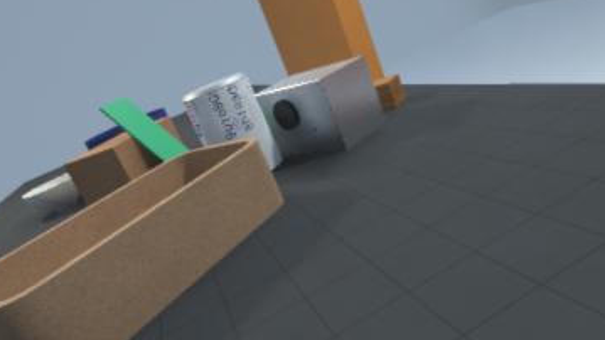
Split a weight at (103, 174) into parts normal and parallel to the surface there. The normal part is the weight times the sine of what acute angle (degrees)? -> 0
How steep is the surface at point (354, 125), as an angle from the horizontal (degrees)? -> 90
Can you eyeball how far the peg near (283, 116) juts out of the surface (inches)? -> 0.3
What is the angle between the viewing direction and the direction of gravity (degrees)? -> 73
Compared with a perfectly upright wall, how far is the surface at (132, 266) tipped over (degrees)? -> 0
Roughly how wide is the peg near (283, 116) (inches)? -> 1.4
